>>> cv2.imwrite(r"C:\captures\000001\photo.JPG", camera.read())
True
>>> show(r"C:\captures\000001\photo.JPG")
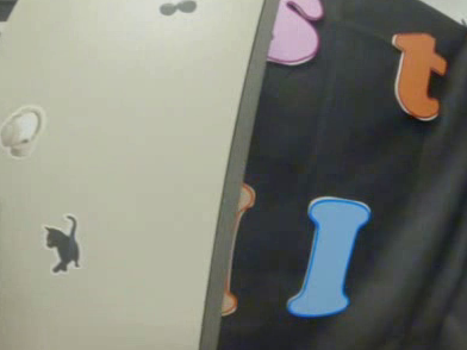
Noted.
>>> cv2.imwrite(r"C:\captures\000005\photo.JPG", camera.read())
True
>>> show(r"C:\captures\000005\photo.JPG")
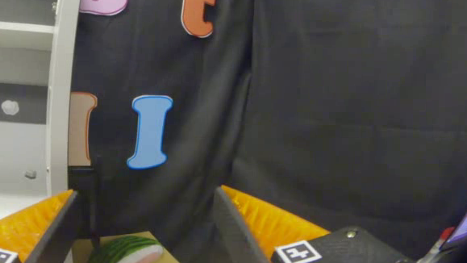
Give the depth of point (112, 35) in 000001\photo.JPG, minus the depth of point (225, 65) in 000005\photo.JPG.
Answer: -71.5 cm
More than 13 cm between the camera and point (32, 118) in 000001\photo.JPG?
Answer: Yes
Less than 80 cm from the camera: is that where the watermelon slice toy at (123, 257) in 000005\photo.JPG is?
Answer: Yes
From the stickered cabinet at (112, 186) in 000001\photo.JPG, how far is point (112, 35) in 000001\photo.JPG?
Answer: 16.0 cm
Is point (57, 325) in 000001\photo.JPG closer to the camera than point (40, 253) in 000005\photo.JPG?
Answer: No
